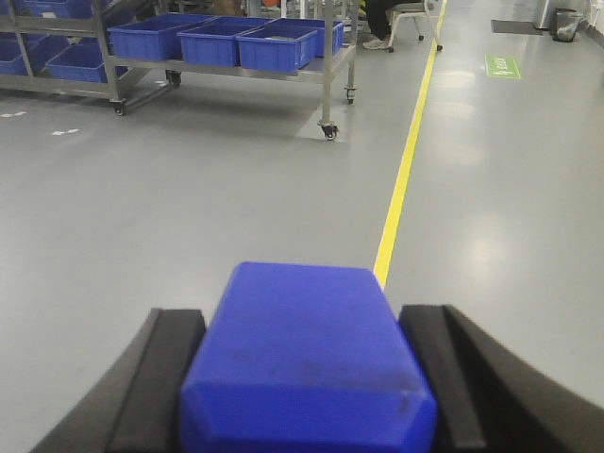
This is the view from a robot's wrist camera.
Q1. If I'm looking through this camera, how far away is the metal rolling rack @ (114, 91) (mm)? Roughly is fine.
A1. In this image, the depth of the metal rolling rack @ (114, 91) is roughly 2912 millimetres.

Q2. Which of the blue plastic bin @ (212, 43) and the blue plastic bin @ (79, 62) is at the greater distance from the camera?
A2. Out of the blue plastic bin @ (212, 43) and the blue plastic bin @ (79, 62), the one further from the camera is the blue plastic bin @ (79, 62).

